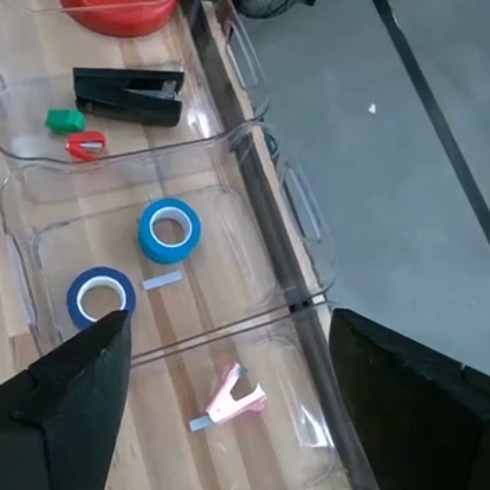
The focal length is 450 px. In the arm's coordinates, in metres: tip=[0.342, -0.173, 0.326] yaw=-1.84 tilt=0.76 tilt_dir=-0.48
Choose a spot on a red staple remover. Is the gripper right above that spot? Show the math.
Red staple remover: pixel (85, 143)
Spot straight below the gripper: (136, 402)
Offset right in the image ≈ -0.068 m
Offset up in the image ≈ 0.254 m
Image right, in the arm's axes = (cos(yaw), sin(yaw)) = (cos(-1.84), sin(-1.84)) = (-0.266, -0.964)
Image up, in the arm's axes = (-sin(yaw), cos(yaw)) = (0.964, -0.266)
Move = offset right × image right + offset up × image up = -0.068 × (-0.266, -0.964) + 0.254 × (0.964, -0.266) = (0.263, -0.002) m
Target = tip + move = (0.342, -0.173) + (0.263, -0.002) = (0.605, -0.175) m
Length of the move = √(0.263² + (-0.002)²) = 0.263 m
Lined up (within 0.02 m)? 0.263 ≥ 0.02, so no
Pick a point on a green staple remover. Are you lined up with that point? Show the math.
Green staple remover: pixel (64, 120)
Spot straight below the gripper: (136, 402)
Offset right in the image ≈ -0.091 m
Offset up in the image ≈ 0.274 m
Image right, in the arm's axes = (cos(yaw), sin(yaw)) = (cos(-1.84), sin(-1.84)) = (-0.266, -0.964)
Image up, in the arm's axes = (-sin(yaw), cos(yaw)) = (0.964, -0.266)
Move = offset right × image right + offset up × image up = -0.091 × (-0.266, -0.964) + 0.274 × (0.964, -0.266) = (0.288, 0.015) m
Target = tip + move = (0.342, -0.173) + (0.288, 0.015) = (0.630, -0.158) m
Length of the move = √(0.288² + 0.015²) = 0.288 m
Lined up (within 0.02 m)? 0.288 ≥ 0.02, so no
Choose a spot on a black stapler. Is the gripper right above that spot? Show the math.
Black stapler: pixel (128, 92)
Spot straight below the gripper: (136, 402)
Offset right in the image ≈ -0.028 m
Offset up in the image ≈ 0.314 m
Image right, in the arm's axes = (cos(yaw), sin(yaw)) = (cos(-1.84), sin(-1.84)) = (-0.266, -0.964)
Image up, in the arm's axes = (-sin(yaw), cos(yaw)) = (0.964, -0.266)
Move = offset right × image right + offset up × image up = -0.028 × (-0.266, -0.964) + 0.314 × (0.964, -0.266) = (0.310, -0.057) m
Target = tip + move = (0.342, -0.173) + (0.310, -0.057) = (0.652, -0.230) m
Length of the move = √(0.310² + (-0.057)²) = 0.315 m
Lined up (within 0.02 m)? 0.315 ≥ 0.02, so no
